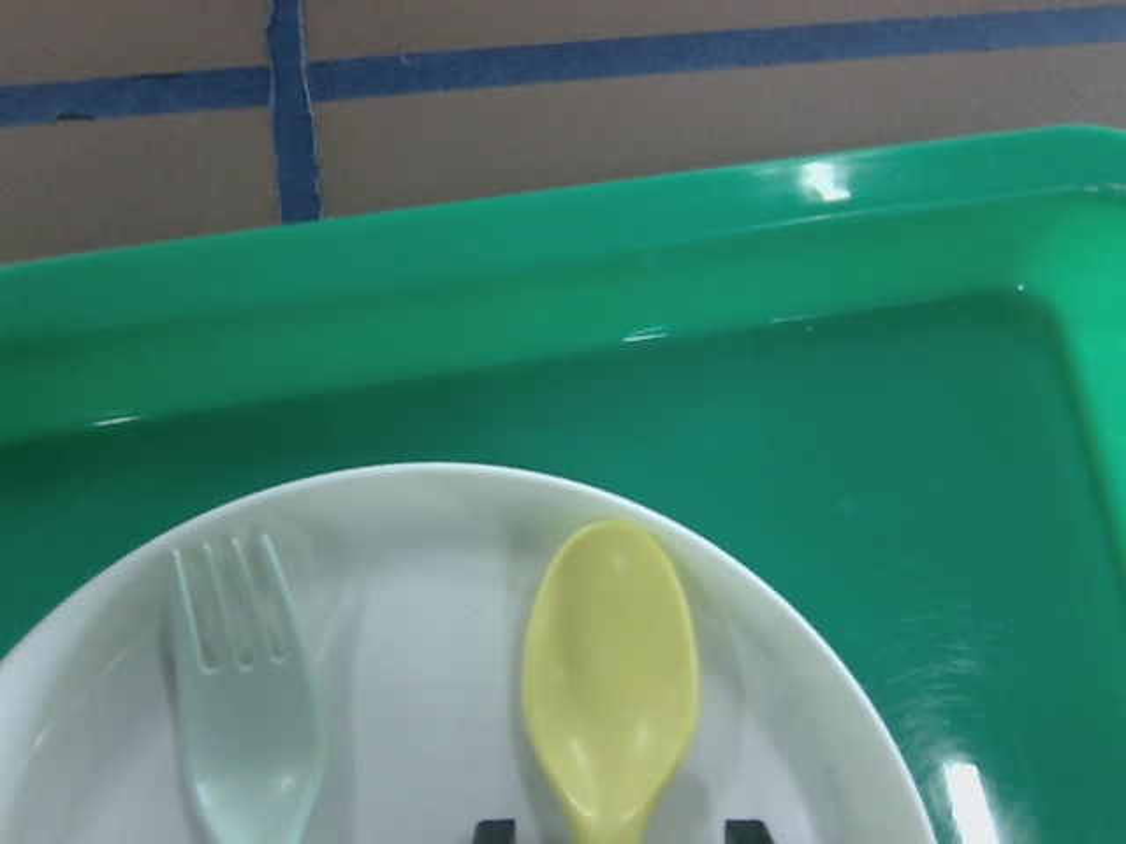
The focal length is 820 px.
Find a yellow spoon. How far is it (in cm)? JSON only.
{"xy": [611, 672], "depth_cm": 15.7}
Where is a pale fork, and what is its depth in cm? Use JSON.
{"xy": [248, 713], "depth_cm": 15.3}
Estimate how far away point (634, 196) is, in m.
0.151
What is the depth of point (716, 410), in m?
0.180
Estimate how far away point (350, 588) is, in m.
0.161
